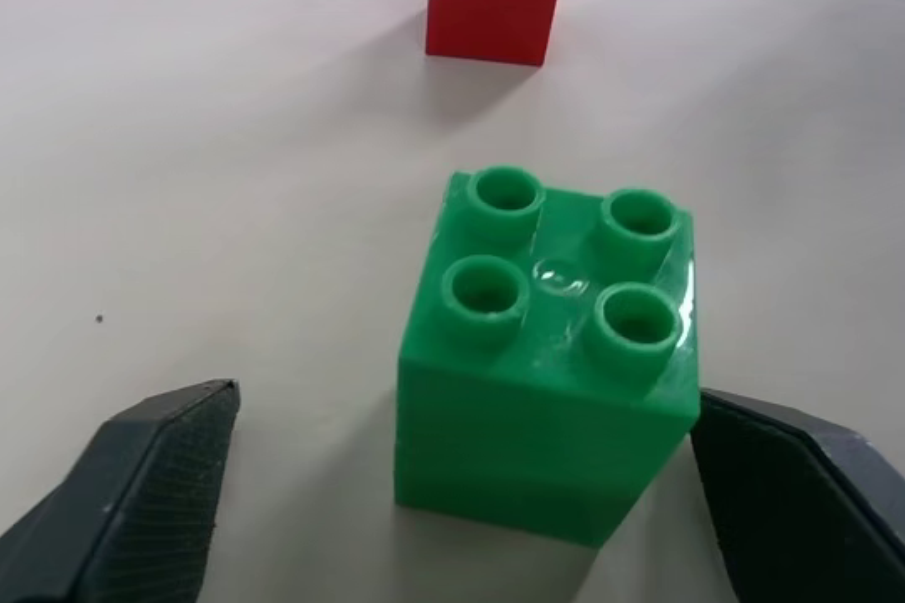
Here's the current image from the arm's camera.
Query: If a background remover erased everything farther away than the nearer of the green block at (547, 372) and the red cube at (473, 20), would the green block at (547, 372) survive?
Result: Yes.
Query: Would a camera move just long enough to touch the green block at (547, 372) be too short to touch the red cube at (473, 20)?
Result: Yes.
